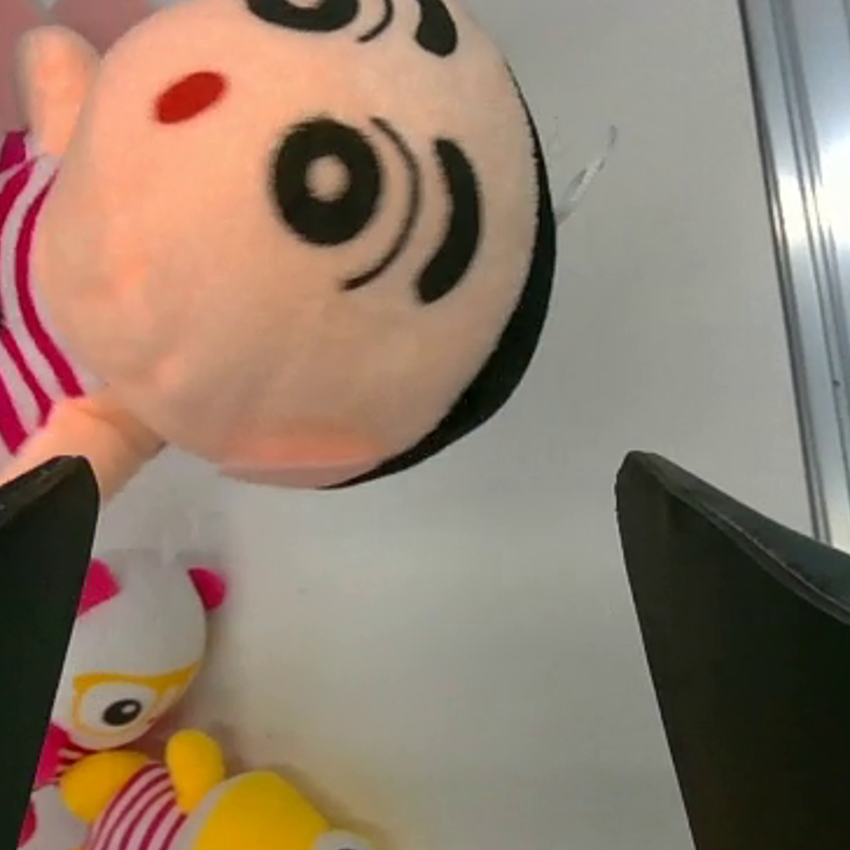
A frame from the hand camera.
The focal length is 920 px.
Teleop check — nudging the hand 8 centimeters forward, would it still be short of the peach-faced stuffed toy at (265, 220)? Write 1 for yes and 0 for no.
0
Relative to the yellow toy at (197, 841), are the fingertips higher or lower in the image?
Higher.
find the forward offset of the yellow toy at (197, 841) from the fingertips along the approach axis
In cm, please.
2.6 centimeters.
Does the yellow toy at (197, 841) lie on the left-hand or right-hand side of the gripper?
Left.
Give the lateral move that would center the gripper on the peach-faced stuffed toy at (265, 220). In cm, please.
Left: 1.5 centimeters.
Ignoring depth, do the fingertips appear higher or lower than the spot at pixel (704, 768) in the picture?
Higher.
